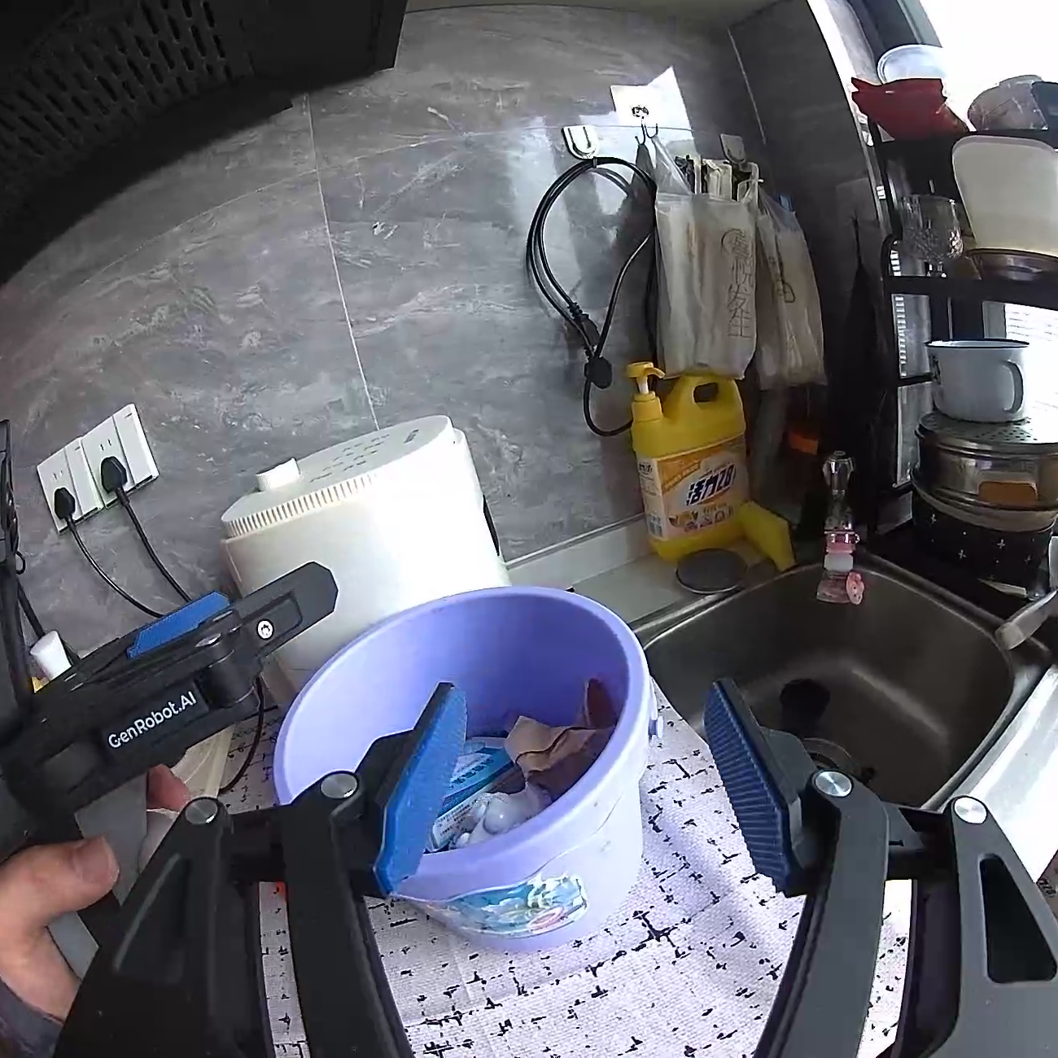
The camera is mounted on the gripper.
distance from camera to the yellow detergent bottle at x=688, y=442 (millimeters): 547
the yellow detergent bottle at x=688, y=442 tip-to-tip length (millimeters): 211
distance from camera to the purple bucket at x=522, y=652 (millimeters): 317
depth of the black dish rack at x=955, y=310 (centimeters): 47
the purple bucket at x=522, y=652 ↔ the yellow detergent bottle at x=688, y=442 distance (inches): 13
